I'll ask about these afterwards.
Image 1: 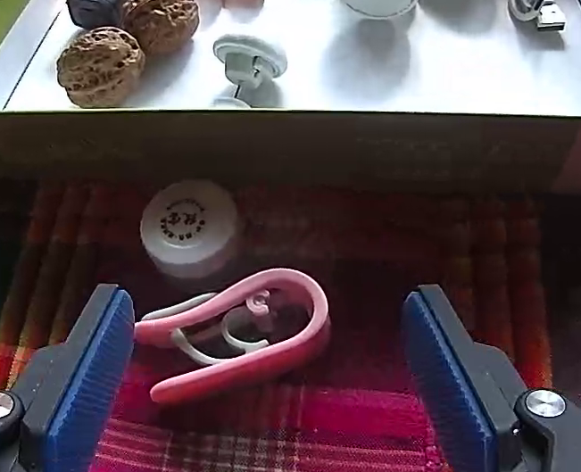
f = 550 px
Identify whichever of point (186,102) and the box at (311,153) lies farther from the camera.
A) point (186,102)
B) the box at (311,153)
A)
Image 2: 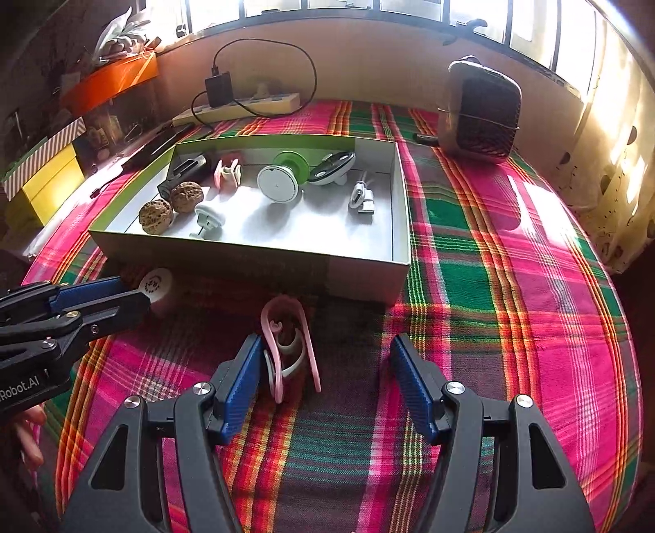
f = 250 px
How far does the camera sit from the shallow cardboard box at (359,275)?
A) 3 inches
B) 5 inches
B)
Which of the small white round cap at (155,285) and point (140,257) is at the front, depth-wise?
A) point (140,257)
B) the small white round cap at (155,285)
B)
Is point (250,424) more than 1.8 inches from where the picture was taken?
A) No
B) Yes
B)
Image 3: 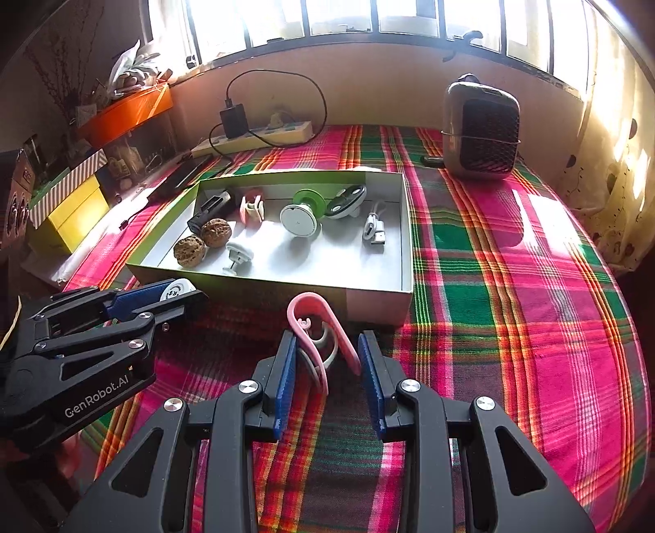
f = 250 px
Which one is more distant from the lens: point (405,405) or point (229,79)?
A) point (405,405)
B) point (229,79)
B)
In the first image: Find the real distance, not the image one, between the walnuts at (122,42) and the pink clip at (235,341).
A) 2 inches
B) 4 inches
B)
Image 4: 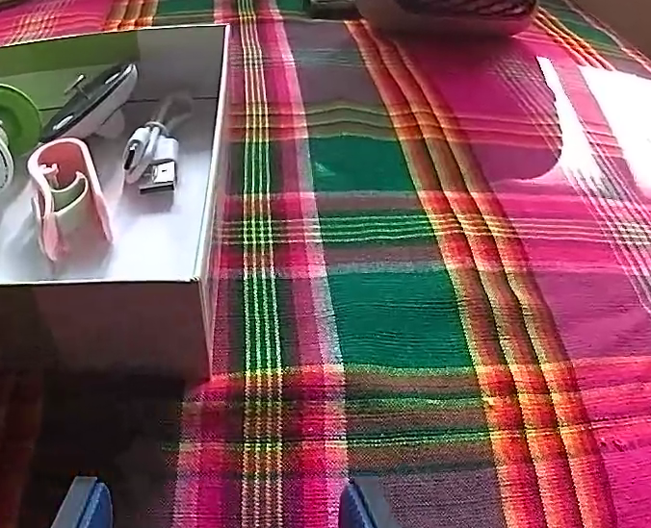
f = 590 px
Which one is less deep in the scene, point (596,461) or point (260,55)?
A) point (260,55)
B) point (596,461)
B)
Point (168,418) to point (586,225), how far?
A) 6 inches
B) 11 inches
A)
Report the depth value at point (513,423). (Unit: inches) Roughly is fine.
6 inches
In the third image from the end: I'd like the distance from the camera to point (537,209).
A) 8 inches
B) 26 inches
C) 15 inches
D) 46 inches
A)
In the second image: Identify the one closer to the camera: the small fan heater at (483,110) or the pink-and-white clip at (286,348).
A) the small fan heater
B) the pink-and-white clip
B)
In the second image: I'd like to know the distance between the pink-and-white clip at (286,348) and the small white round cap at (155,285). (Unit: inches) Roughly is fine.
3 inches
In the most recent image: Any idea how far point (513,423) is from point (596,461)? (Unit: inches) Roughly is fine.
1 inch
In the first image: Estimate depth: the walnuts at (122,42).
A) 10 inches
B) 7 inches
B)
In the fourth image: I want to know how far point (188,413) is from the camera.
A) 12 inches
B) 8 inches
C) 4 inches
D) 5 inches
D)
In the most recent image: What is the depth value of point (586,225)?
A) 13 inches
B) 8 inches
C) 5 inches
B)
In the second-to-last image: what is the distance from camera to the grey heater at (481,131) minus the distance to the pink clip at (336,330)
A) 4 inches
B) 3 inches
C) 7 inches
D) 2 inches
A)
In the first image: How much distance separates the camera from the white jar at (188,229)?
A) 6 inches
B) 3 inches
A)
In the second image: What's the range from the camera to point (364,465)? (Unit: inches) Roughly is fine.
3 inches
